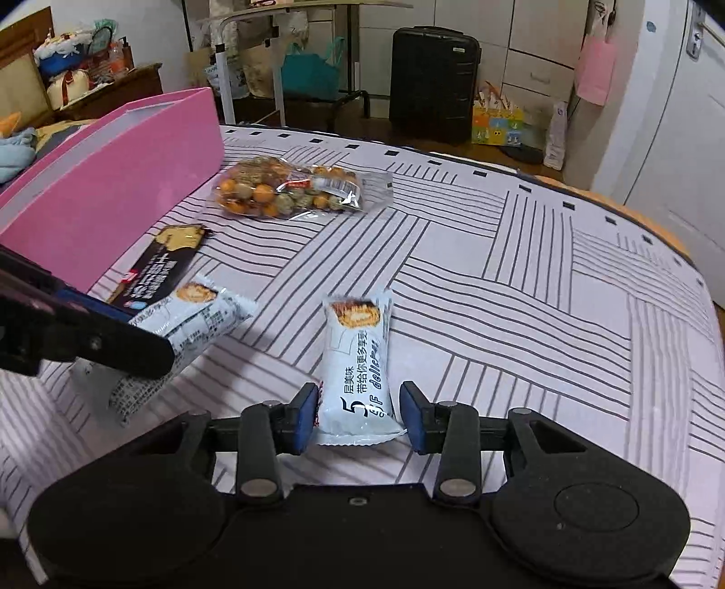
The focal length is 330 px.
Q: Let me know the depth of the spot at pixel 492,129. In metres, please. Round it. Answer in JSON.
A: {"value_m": 1.30}
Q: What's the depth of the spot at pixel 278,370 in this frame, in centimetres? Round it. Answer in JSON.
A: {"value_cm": 19}
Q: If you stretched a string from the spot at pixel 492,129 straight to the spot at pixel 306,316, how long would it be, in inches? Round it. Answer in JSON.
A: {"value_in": 60}
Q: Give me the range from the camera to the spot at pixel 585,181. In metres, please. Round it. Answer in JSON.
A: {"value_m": 0.96}
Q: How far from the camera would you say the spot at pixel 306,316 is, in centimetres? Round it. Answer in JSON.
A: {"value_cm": 22}
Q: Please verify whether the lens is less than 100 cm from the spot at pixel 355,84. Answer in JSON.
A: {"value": false}
